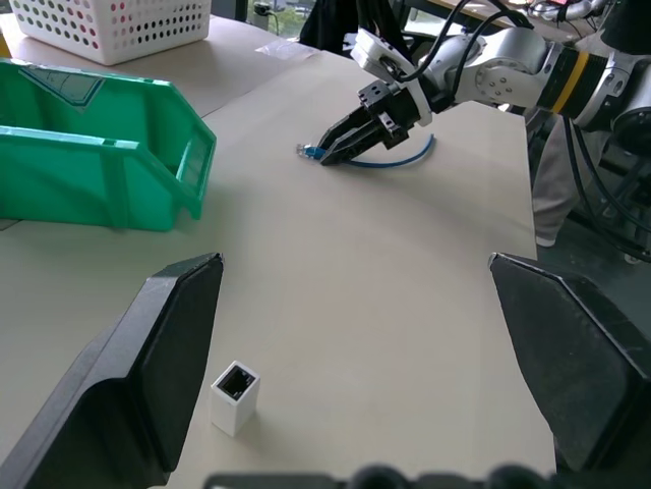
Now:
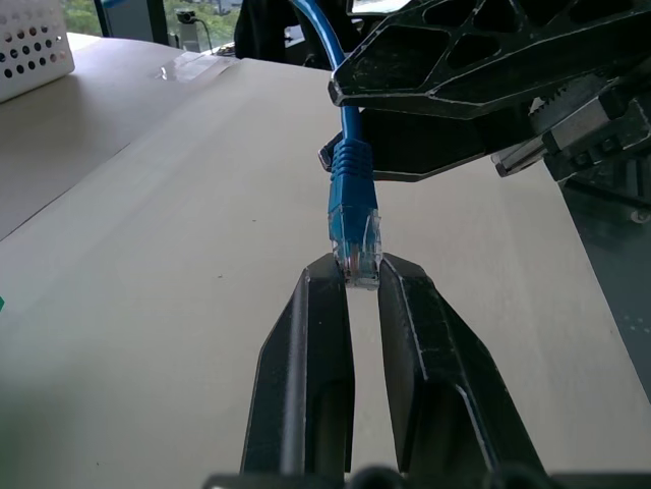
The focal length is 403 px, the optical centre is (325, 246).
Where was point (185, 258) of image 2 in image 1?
[293, 153]
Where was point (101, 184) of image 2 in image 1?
[238, 108]
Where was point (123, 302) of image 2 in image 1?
[261, 165]
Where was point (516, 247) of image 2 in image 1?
[490, 191]
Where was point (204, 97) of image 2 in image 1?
[297, 71]
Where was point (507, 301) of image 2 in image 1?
[475, 211]
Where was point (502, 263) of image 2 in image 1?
[479, 196]
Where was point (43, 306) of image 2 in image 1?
[218, 158]
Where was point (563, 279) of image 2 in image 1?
[513, 211]
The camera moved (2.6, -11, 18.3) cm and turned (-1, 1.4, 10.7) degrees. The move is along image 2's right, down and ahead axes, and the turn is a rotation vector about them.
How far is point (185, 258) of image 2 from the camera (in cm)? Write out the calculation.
Same point in image 1: (293, 153)
Lens distortion: small
With the camera's turn undone = (293, 153) rotated by (1, -1.4, -10.7) degrees = (265, 154)
Parallax in y = 154 - 258 = -104 px
Pixels from centre = 154 - 246 = -92 px
Depth = (focal length × move down - pixels from centre × move ahead) / parallax = (403 × (-11) - (-92) × 18.3) / (-104) = (-4433 - (-1683.6)) / (-104) = -2749.4 / (-104) = 26.4 cm
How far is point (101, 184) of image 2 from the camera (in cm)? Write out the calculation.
Same point in image 1: (238, 108)
Lens distortion: small
With the camera's turn undone = (238, 108) rotated by (1, -1.4, -10.7) degrees = (202, 119)
Parallax in x = 202 - 101 = 101 px
Pixels from centre = 202 - 325 = -123 px
Depth = (focal length × move right - pixels from centre × move ahead) / parallax = (403 × 2.6 - (-123) × 18.3) / 101 = (1047.8 - (-2250.9)) / 101 = 3298.7 / 101 = 32.7 cm
